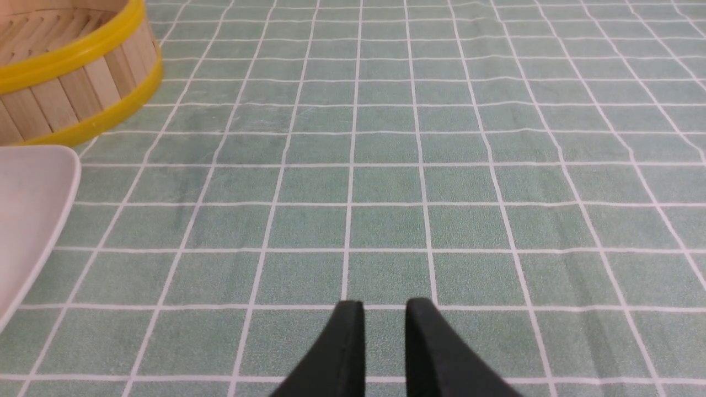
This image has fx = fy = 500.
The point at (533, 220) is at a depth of 31.0 centimetres.
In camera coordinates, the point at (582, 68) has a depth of 44.5 centimetres.
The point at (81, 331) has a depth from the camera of 25.8 centimetres.
